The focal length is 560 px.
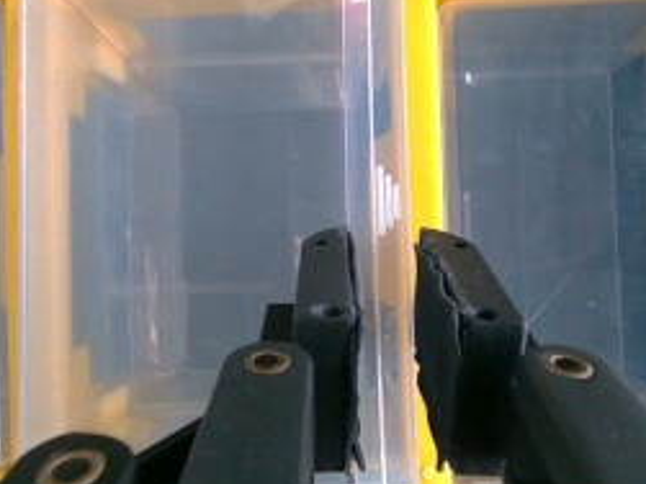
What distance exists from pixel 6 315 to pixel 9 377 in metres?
0.015

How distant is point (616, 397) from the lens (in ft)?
0.202

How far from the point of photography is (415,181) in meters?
0.116

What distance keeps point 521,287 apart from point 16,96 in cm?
17.1

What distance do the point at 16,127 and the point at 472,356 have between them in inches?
4.70

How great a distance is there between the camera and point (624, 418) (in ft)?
0.192

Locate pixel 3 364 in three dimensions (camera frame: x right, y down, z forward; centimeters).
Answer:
(-7.6, 2.9, 13.4)

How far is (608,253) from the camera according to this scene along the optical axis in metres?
0.200

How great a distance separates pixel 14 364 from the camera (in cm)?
13.4

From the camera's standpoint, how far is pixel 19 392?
0.132m

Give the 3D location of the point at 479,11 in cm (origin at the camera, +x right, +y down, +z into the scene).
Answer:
(4.2, -6.1, 14.7)

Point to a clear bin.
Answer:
(184, 181)

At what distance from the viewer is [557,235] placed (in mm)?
202

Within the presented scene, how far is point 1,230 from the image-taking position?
13.5 cm
